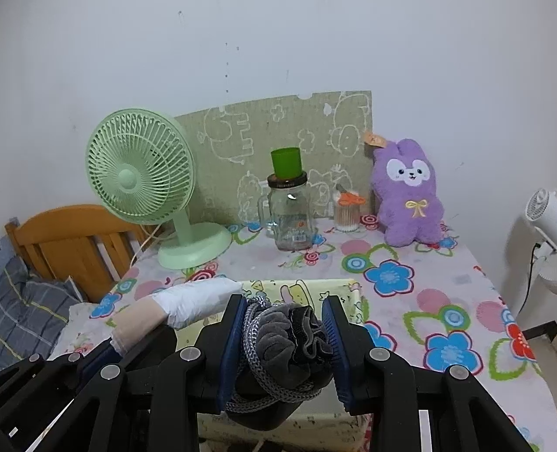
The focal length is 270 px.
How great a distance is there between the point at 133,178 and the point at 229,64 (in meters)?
0.317

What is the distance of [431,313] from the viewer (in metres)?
0.311

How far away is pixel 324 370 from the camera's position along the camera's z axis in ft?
0.298

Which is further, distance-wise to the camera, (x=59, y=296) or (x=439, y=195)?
(x=59, y=296)

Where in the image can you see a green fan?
(142, 181)

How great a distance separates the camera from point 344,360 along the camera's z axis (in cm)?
7.5

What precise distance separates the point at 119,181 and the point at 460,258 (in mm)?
599

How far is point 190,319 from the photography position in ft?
0.428

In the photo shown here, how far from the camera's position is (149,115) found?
0.352 meters

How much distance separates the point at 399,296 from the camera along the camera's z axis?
0.353 m

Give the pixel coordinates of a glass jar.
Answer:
(291,216)

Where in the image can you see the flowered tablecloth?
[439, 286]

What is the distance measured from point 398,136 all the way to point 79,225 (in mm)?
938

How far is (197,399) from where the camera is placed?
6.2 centimetres

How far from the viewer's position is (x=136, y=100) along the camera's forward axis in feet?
1.768

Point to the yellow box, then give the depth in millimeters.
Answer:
[356,299], 237 millimeters

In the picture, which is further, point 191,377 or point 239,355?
point 239,355

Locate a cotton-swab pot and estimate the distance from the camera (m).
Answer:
(347, 212), 0.524 m

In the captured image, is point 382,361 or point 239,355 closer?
point 382,361

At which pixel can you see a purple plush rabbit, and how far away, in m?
(411, 194), 0.447 m

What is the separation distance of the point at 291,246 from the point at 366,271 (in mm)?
152

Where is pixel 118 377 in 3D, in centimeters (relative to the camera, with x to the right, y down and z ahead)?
(-4.9, 4.5, 6.1)

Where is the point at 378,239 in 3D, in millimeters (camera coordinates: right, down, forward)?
(195, 25, 498)
